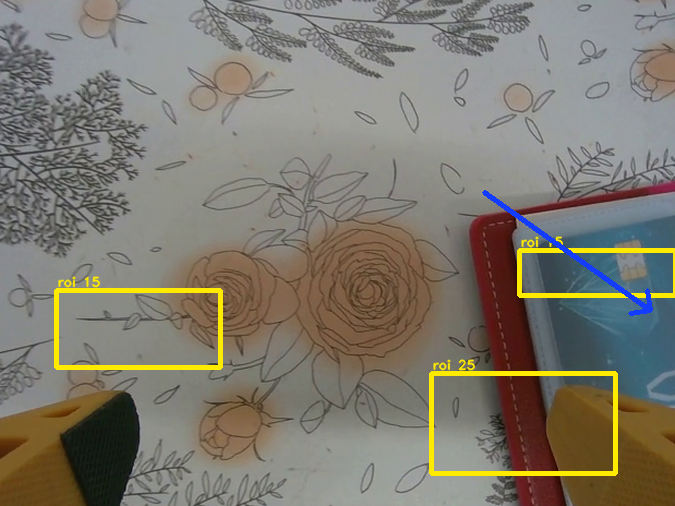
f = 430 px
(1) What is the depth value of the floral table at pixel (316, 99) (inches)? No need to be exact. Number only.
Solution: 5
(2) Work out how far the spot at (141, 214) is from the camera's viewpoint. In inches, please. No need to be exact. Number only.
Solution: 5
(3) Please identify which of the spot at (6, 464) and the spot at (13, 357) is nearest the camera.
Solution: spot at (6, 464)
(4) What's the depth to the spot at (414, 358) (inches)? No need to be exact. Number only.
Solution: 5
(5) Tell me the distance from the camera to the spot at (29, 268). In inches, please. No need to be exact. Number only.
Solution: 5
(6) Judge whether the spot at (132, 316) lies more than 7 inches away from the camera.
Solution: No.
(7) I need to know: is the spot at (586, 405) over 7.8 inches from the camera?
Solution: No.
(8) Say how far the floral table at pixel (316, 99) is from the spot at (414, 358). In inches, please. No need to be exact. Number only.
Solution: 3
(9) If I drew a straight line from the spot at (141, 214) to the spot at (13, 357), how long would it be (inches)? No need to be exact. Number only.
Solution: 2
